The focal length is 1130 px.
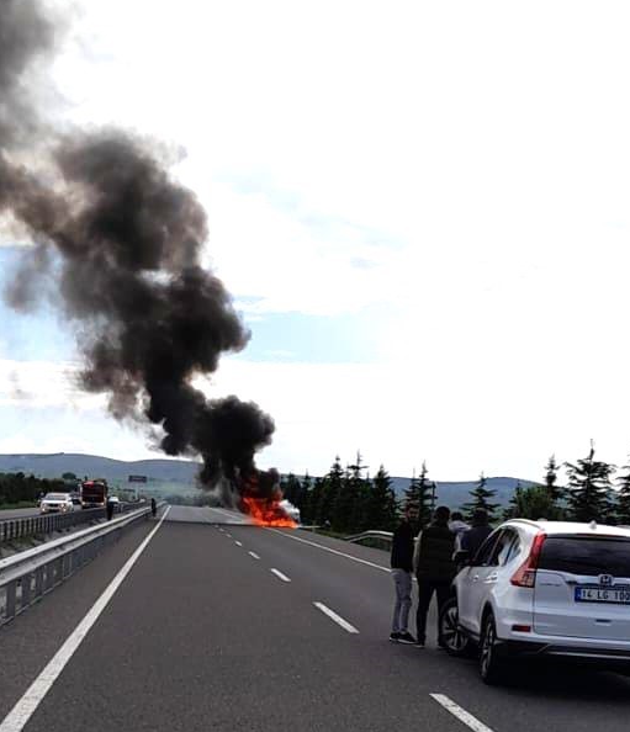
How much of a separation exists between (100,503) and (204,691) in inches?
2429

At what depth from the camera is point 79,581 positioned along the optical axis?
20.6m

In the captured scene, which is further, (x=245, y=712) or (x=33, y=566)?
(x=33, y=566)

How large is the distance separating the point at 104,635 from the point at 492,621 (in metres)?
4.68

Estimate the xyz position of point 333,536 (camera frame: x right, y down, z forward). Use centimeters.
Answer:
(80, 776, 5233)

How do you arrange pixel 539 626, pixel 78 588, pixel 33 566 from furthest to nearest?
pixel 78 588 → pixel 33 566 → pixel 539 626

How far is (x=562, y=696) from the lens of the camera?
1046 centimetres

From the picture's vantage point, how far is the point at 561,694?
1062 cm

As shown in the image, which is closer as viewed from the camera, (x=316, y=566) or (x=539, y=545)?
(x=539, y=545)

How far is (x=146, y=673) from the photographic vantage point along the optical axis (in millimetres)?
10362

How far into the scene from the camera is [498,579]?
428 inches

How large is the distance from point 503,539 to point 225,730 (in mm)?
4523

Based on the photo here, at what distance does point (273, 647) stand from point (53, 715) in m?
4.40

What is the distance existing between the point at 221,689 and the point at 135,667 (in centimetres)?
132

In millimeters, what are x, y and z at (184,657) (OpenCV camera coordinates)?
(-1311, 2898, 11452)

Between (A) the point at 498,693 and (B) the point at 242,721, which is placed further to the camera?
(A) the point at 498,693

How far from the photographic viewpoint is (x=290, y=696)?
9.51 m

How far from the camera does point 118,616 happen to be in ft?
48.8

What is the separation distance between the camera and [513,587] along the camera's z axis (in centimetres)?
1043

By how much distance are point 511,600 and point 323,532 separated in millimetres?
48027

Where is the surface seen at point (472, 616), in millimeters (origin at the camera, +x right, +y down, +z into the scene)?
(1575, 2514, 11698)

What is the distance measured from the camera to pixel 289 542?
40.8 metres

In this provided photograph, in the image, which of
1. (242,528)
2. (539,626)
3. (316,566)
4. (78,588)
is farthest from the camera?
(242,528)
